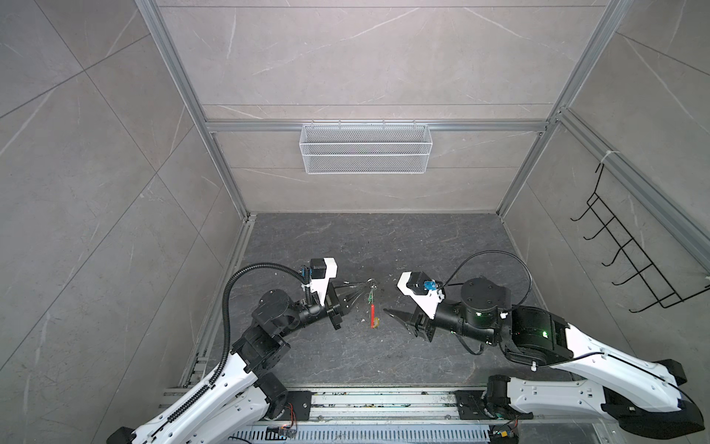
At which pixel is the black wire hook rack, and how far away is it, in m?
(613, 226), 0.734 m
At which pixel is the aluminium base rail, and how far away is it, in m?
(328, 404), 0.765 m
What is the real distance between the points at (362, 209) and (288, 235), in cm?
35.4
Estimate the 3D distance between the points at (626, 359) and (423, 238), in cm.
76.5
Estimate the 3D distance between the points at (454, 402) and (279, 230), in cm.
88.9
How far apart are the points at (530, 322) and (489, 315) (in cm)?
8.3
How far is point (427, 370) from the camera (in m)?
0.81
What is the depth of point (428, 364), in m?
0.82
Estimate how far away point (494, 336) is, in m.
0.44
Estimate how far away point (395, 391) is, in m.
0.78
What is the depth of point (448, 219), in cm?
120.7
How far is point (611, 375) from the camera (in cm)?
40.3
